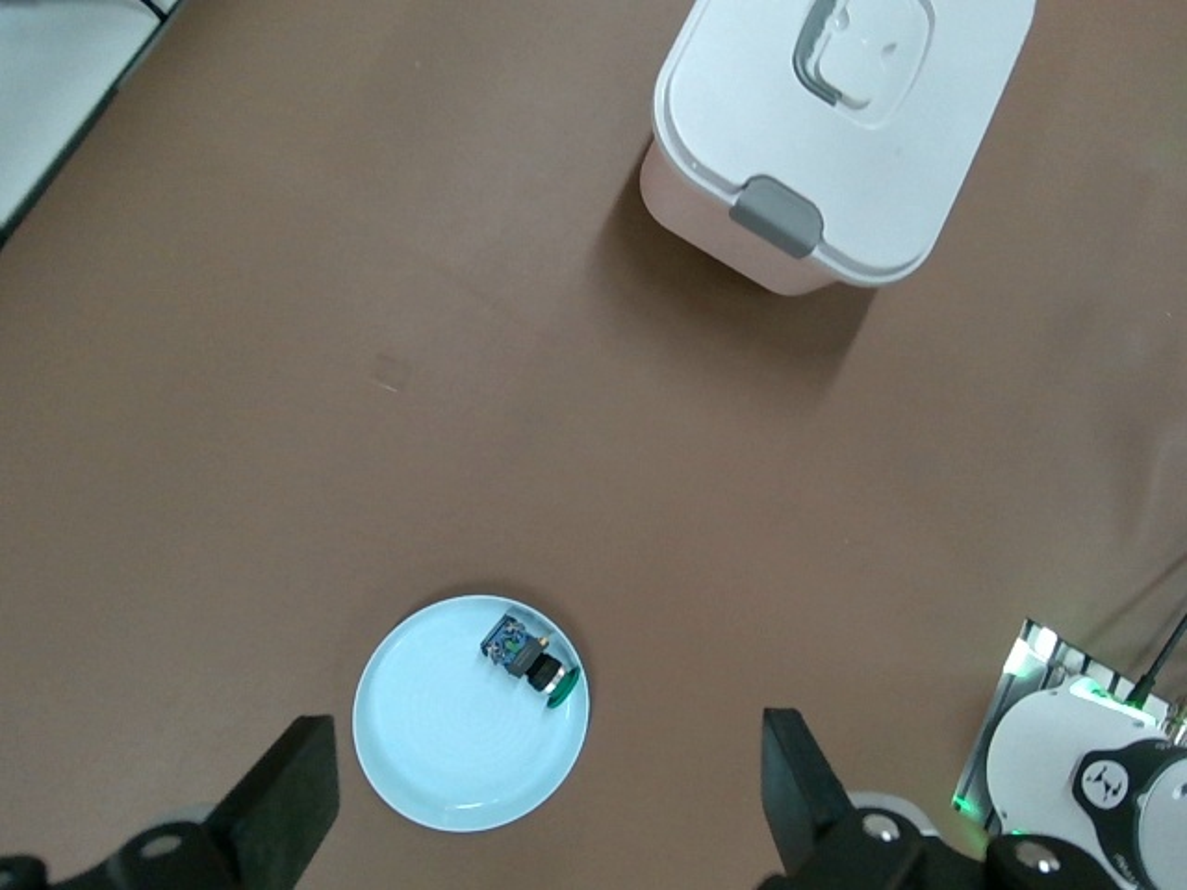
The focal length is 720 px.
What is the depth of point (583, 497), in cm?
61.6
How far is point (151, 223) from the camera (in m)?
0.555
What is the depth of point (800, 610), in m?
0.652
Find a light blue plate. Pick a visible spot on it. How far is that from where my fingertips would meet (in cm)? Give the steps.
Where the fingertips would meet: pixel (554, 724), depth ~ 16.4 cm
Light blue plate: pixel (464, 750), depth ~ 57.9 cm
Forward = object depth - fingertip depth = 57.9 - 16.4 = 41.5 cm
Right of the fingertips ~ -9.9 cm
Down from the fingertips ~ 17.8 cm
Distance = sqrt(forward**2 + right**2 + down**2) = sqrt(41.5**2 + (-9.9)**2 + 17.8**2) = 46.2 cm
